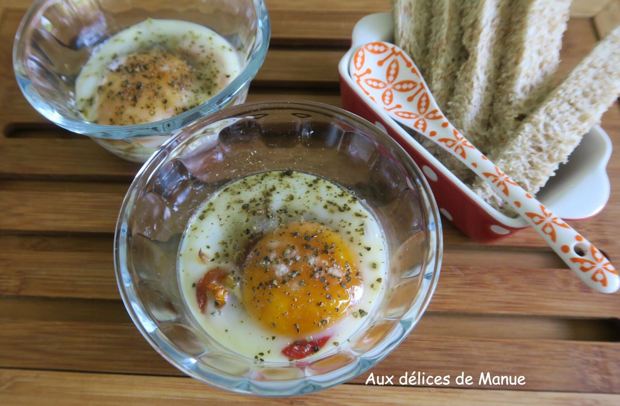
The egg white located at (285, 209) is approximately 2.8 inches in width.
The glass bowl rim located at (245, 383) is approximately 3.8 inches in width.
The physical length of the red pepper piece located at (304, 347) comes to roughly 0.6 inches.
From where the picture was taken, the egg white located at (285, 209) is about 7.9 inches away.
